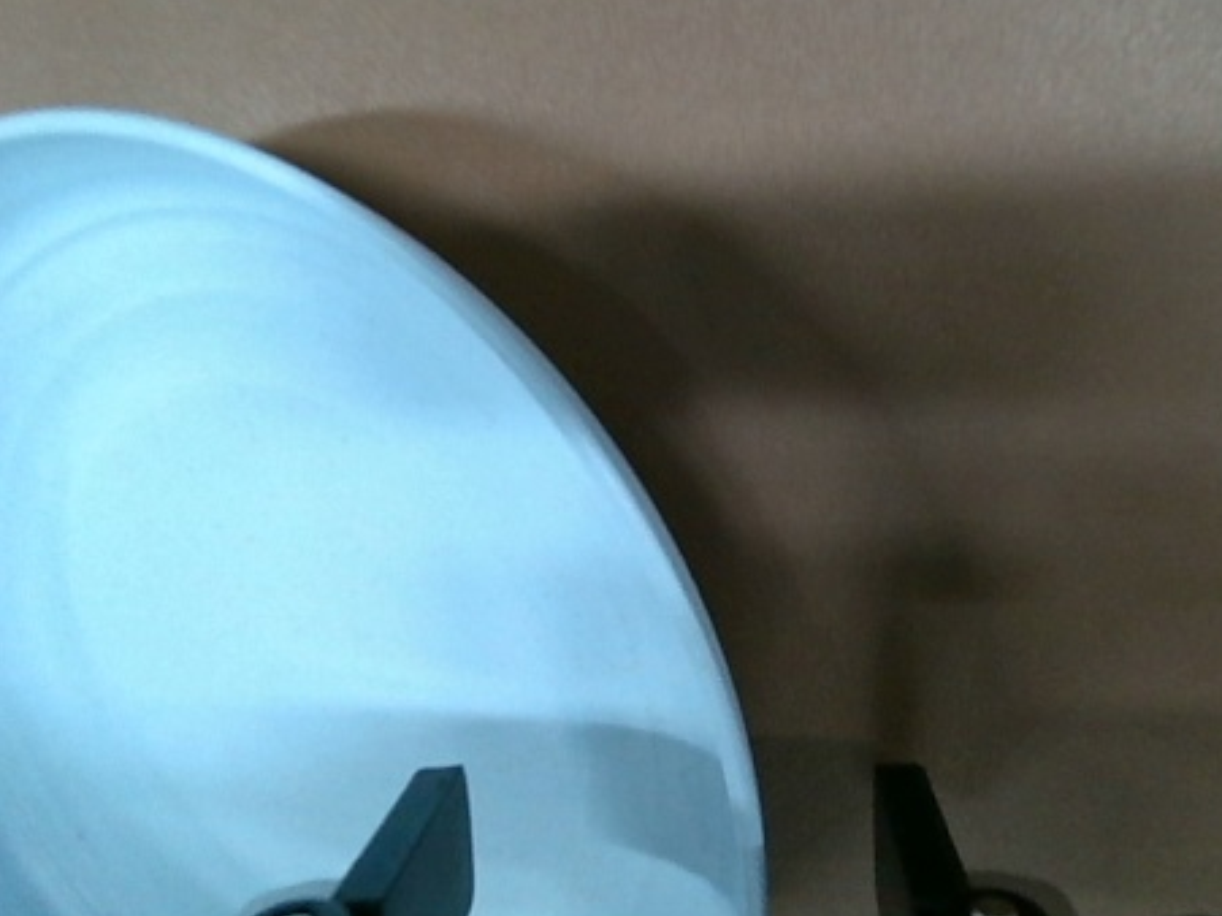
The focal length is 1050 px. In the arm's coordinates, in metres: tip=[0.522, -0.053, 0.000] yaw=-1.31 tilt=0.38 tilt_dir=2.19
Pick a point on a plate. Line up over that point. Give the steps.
Plate: at (247, 527)
Where the gripper would land: (673, 805)
Error right in the picture ≈ -0.081 m
Error up in the picture ≈ 0.037 m
Picture right, in the arm's axes = (cos(yaw), sin(yaw)) = (cos(-1.31), sin(-1.31)) = (0.258, -0.966)
Picture up, in the arm's axes = (-sin(yaw), cos(yaw)) = (0.966, 0.258)
Move = error right × picture right + error up × picture up = -0.081 × (0.258, -0.966) + 0.037 × (0.966, 0.258) = (0.015, 0.088) m
Target = tip + move = (0.522, -0.053) + (0.015, 0.088) = (0.537, 0.035) m
Length of the move = √(0.015² + 0.088²) = 0.089 m
Lined up before moving (within 0.02 m)? 0.089 ≥ 0.02, so no
